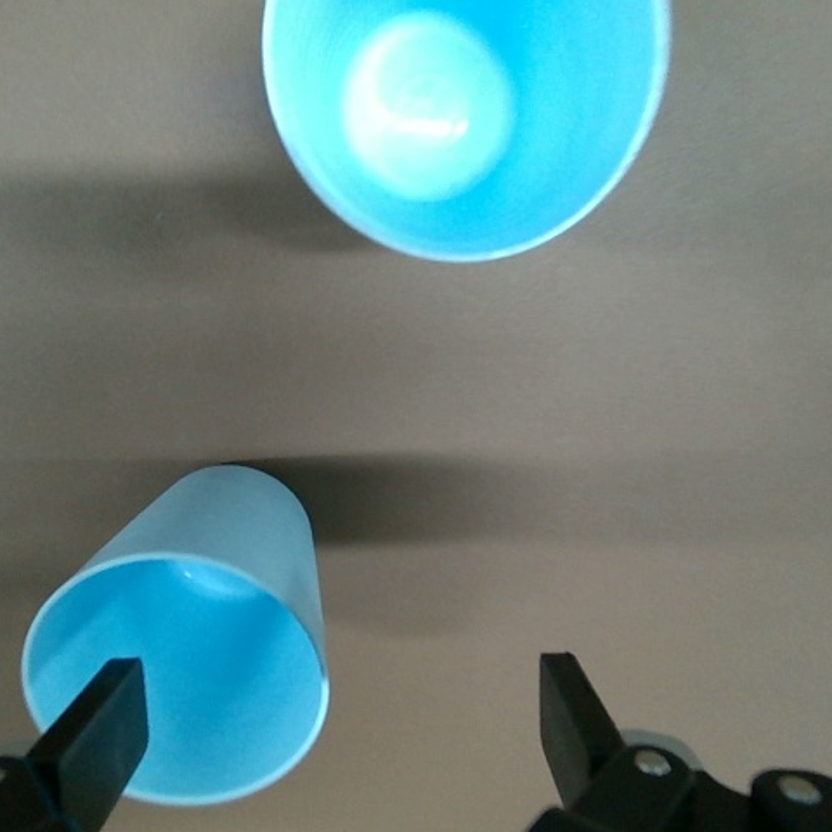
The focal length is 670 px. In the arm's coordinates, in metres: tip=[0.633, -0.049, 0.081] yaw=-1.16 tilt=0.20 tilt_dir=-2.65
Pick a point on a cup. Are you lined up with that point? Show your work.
Cup: at (460, 129)
Spot straight below the gripper: (353, 506)
Error right in the image ≈ 0.036 m
Error up in the image ≈ 0.128 m
Image right, in the arm's axes = (cos(yaw), sin(yaw)) = (cos(-1.16), sin(-1.16)) = (0.399, -0.917)
Image up, in the arm's axes = (-sin(yaw), cos(yaw)) = (0.917, 0.399)
Move = error right × image right + error up × image up = 0.036 × (0.399, -0.917) + 0.128 × (0.917, 0.399) = (0.132, 0.018) m
Goal = tip + move = (0.633, -0.049) + (0.132, 0.018) = (0.765, -0.031) m
Distance to move = √(0.132² + 0.018²) = 0.133 m
Lined up (within 0.02 m)? 0.133 ≥ 0.02, so no
